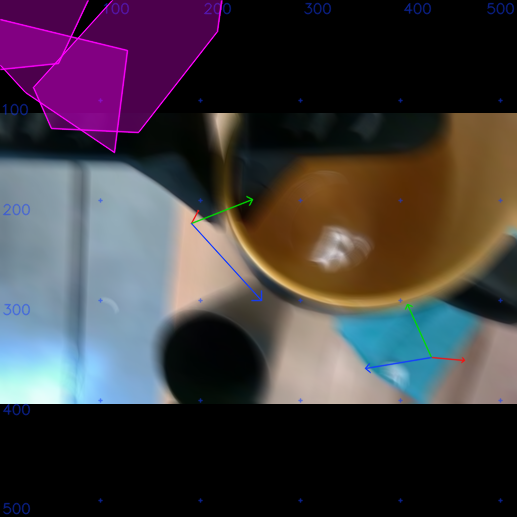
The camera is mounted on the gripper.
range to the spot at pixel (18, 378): 2.07 m
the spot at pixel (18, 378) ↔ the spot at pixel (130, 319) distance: 1.29 m
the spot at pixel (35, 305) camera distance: 1.91 m
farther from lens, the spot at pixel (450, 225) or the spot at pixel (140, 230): the spot at pixel (140, 230)
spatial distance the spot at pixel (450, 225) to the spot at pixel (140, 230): 1.65 m
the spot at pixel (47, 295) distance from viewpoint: 1.87 m
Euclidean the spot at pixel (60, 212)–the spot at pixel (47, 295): 0.61 m
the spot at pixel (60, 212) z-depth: 1.75 m
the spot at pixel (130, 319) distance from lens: 1.67 m
